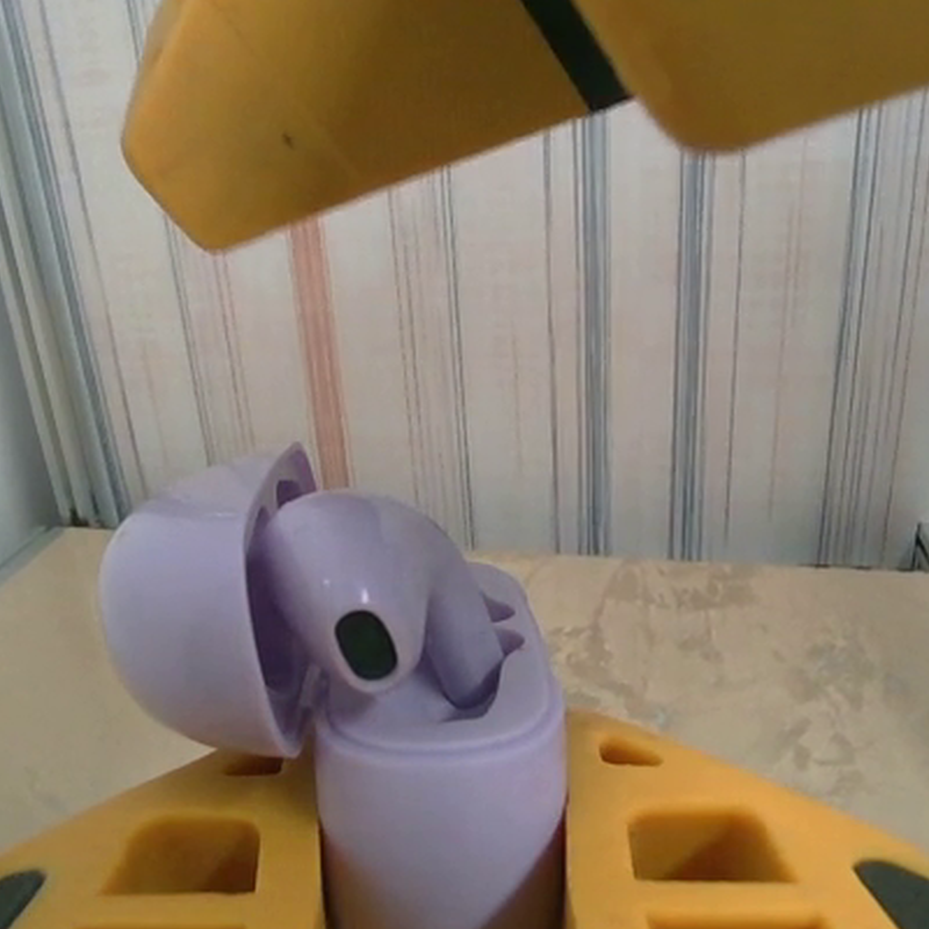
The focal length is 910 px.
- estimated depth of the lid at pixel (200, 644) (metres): 0.066
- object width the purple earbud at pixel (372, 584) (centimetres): 2.0
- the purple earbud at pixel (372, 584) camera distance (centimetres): 6.3
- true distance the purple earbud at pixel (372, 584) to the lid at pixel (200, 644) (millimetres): 14
